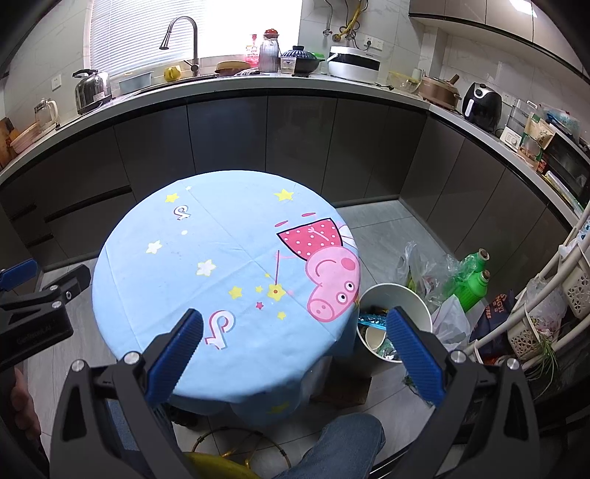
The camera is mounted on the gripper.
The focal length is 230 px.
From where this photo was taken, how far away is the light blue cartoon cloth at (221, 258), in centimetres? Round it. From the lens, the light blue cartoon cloth at (221, 258) is about 40 centimetres away.
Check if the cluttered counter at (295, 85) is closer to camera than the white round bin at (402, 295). nope
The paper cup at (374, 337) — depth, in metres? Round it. The paper cup at (374, 337) is at a depth of 0.48 metres.
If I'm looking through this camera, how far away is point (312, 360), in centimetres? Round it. The depth of point (312, 360) is 29 centimetres.
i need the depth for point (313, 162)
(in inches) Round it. Measured from the camera, point (313, 162) is 45 inches away.
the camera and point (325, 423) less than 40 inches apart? yep
